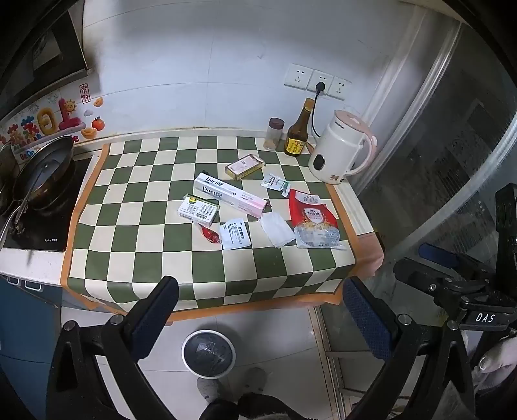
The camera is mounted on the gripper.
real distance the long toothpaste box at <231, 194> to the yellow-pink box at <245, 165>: 6.1 inches
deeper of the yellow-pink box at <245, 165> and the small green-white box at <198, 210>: The yellow-pink box
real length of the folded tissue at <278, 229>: 3.9 inches
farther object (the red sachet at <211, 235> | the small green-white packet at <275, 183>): The small green-white packet
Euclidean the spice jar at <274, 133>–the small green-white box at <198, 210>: 15.2 inches
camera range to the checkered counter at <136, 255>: 15.7 inches
